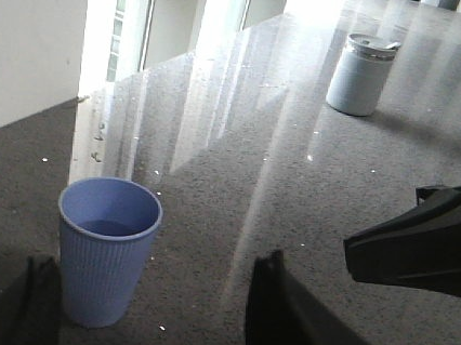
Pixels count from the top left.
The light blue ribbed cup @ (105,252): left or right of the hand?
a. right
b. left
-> b
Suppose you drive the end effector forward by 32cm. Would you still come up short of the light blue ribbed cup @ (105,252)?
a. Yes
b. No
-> b
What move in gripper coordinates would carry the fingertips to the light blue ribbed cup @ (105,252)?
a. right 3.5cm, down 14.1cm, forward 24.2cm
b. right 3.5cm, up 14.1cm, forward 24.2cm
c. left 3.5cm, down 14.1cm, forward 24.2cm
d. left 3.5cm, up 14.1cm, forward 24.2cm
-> c
